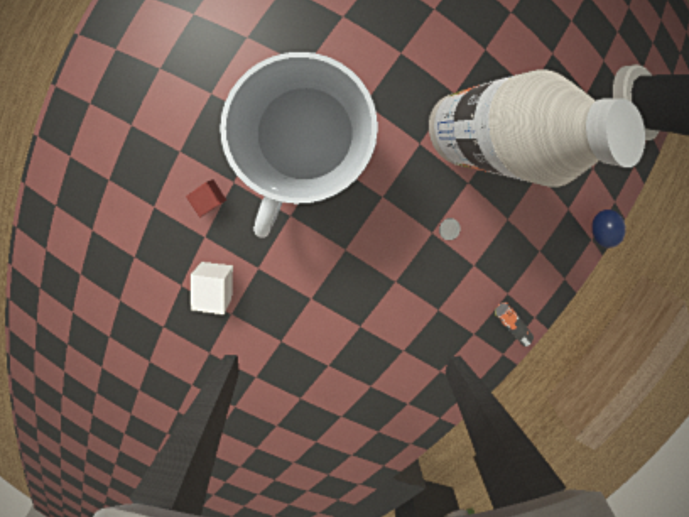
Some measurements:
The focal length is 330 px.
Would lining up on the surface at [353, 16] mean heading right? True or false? true
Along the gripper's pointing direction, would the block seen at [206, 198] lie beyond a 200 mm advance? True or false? false
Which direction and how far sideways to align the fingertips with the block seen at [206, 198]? left 4.1 in
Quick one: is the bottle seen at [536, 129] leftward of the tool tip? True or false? false
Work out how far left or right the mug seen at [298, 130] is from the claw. left 1.2 in
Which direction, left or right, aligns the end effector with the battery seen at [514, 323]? right
